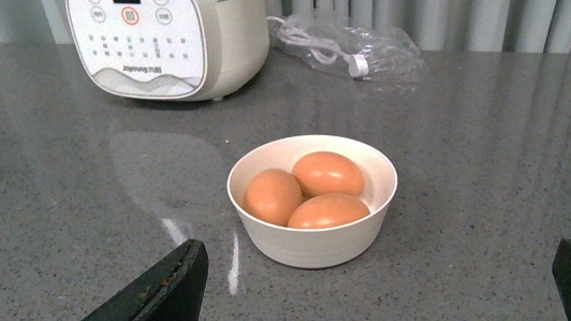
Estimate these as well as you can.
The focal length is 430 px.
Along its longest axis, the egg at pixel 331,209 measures 49 millimeters.
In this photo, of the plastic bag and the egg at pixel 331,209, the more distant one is the plastic bag.
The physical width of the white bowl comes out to 109 millimeters.
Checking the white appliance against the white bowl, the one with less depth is the white bowl.
